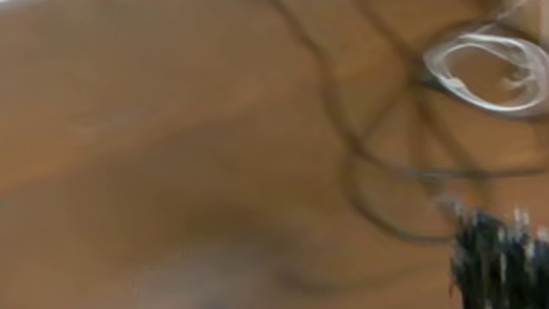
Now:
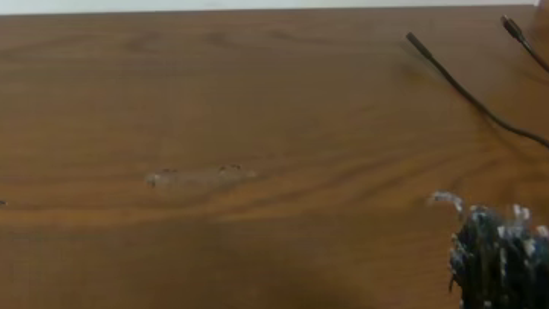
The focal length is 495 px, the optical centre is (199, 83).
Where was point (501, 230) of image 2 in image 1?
on the gripper
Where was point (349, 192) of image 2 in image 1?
[203, 108]
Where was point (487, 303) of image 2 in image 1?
on the gripper
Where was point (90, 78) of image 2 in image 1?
[16, 63]
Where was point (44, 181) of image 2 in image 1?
[7, 150]
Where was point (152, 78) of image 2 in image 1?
[62, 52]
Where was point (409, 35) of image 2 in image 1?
out of view
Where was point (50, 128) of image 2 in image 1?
out of view
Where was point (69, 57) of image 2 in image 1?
out of view
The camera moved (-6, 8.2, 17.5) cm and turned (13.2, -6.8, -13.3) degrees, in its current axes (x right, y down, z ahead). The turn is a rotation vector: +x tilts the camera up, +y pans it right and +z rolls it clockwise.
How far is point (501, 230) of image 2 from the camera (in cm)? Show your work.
Match in image 1: it moves with the camera, so can't triangulate
Depth ≈ 8.4 cm
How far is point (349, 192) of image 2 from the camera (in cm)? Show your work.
Match in image 1: (203, 108)
Lens distortion: small
With the camera's turn undone = (203, 108) rotated by (-13.2, 6.8, 13.3) degrees = (243, 233)
Parallax in x = 243 − 349 = -106 px
Pixels from centre = 243 − 199 = 44 px
Depth = (focal length × move right − pixels from centre × move ahead) ÷ parallax = (495 × (-6) − 44 × 17.5) ÷ (-106) = (-2970 − 770) ÷ (-106) = -3740 ÷ (-106) = 35.3 cm
